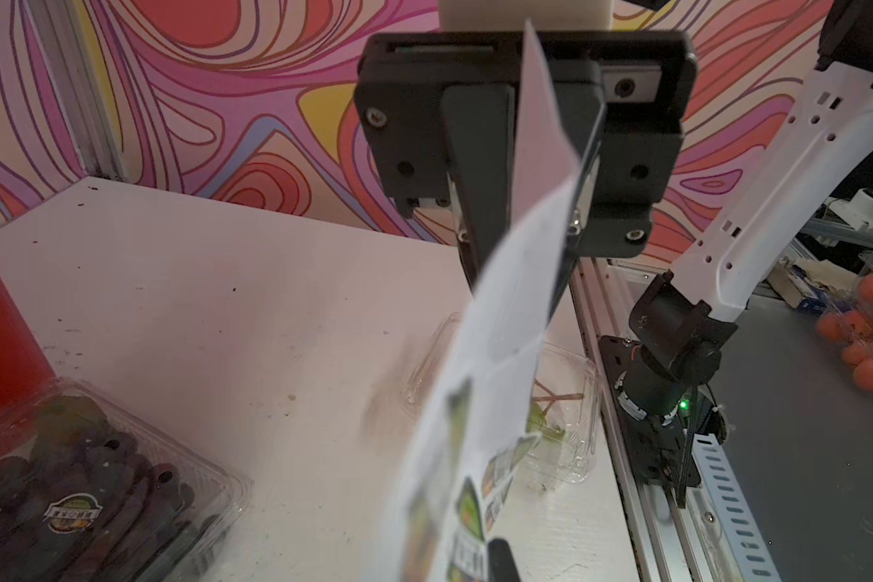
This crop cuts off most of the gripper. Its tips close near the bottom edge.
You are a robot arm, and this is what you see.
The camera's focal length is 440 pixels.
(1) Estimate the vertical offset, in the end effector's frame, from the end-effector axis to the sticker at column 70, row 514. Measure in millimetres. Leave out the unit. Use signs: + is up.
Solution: -118
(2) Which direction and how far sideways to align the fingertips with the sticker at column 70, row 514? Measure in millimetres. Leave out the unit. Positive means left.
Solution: 238
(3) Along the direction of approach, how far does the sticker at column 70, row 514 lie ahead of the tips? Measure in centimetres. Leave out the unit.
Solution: 11.2
